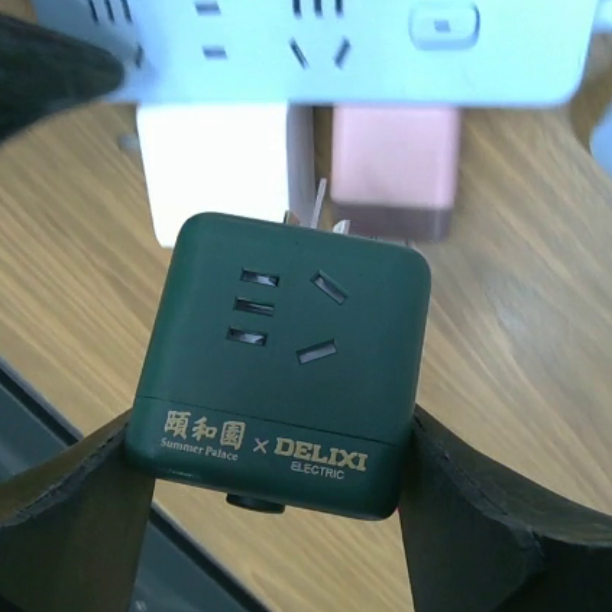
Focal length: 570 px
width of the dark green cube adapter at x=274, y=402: 5.4 centimetres
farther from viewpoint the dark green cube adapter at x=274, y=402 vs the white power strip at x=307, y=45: the white power strip
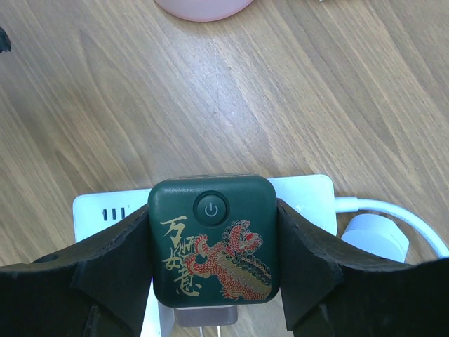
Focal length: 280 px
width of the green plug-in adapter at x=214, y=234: 5.3 centimetres
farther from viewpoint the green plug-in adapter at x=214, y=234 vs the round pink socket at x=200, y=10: the round pink socket
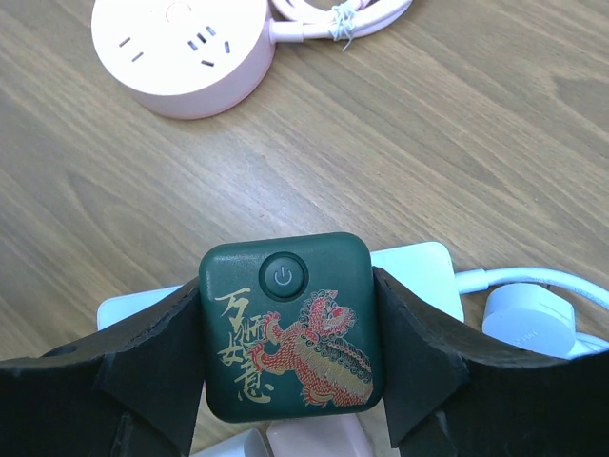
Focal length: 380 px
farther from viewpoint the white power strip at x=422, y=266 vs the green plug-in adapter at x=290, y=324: the white power strip
